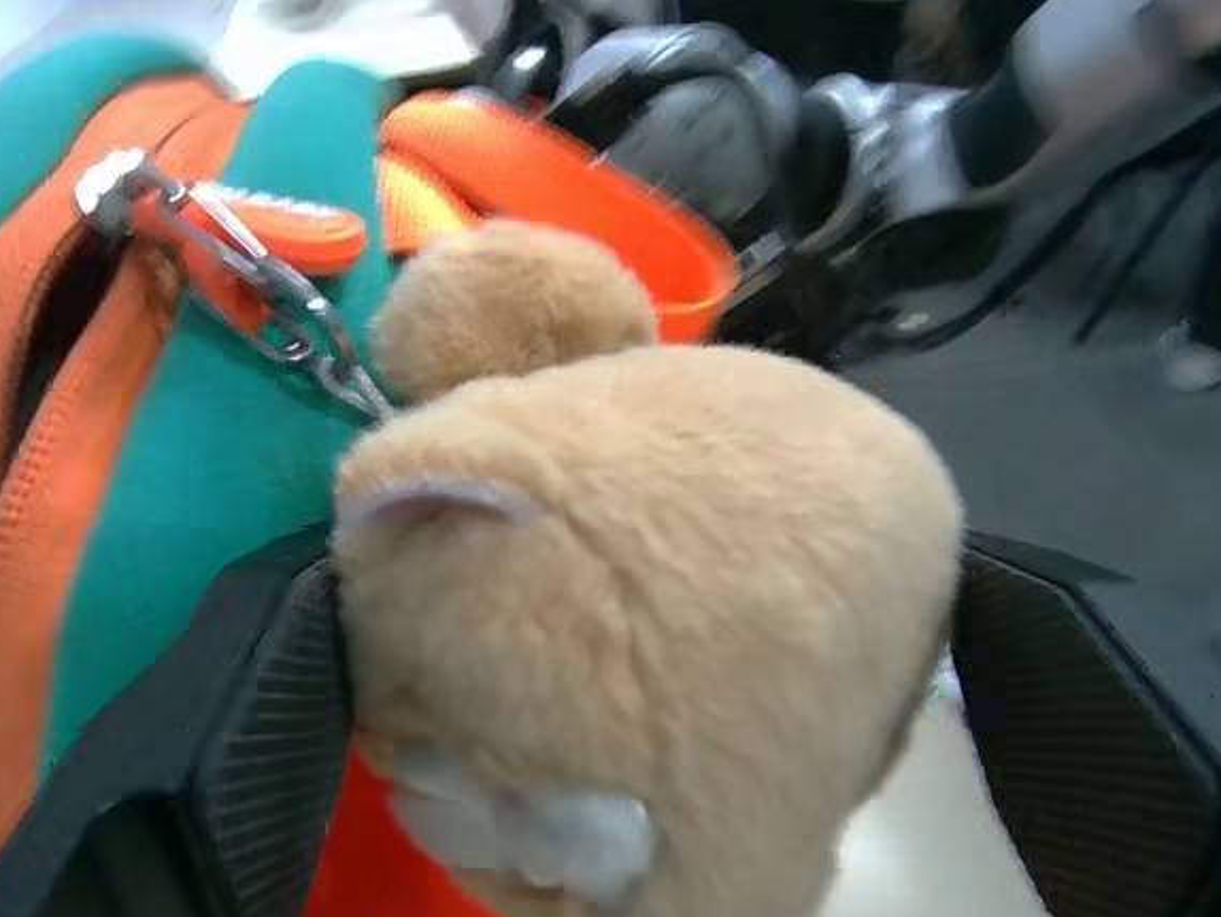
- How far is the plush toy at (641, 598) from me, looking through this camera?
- 7.1 centimetres
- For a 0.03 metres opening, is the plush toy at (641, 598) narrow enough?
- no
